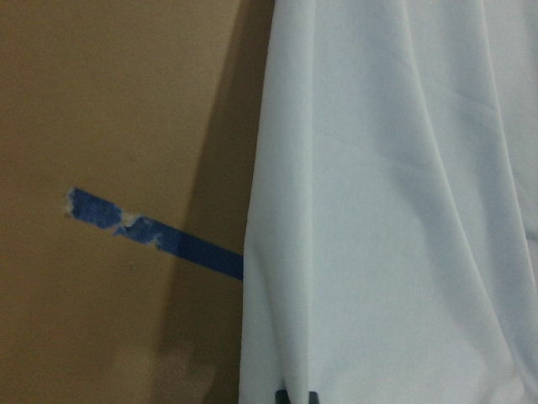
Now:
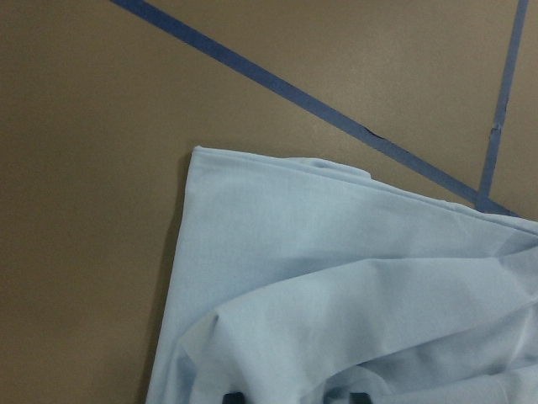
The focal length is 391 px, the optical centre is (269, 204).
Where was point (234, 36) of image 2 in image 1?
out of view
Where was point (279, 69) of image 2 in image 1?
out of view
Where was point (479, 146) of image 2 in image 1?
out of view
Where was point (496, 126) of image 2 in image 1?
out of view
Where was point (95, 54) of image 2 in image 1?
out of view
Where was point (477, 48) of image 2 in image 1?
out of view
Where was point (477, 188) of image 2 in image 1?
out of view
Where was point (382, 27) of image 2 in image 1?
out of view
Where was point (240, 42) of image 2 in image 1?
out of view
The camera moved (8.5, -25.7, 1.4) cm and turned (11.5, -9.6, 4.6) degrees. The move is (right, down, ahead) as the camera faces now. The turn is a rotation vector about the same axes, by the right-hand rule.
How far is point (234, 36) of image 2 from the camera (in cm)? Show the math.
Same point in image 1: out of view, so can't triangulate
Estimated depth ≈ 22.6 cm
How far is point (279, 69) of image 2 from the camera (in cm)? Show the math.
Same point in image 1: out of view, so can't triangulate
Estimated depth ≈ 23.2 cm
